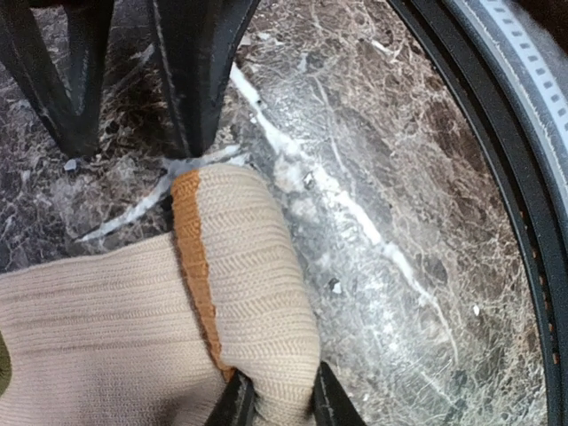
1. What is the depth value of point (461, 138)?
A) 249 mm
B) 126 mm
B
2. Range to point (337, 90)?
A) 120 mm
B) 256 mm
A
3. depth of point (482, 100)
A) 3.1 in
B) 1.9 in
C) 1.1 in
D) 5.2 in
D
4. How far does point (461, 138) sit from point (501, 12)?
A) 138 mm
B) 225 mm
A
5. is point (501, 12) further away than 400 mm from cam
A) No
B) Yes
A
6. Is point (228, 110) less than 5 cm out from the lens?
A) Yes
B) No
B
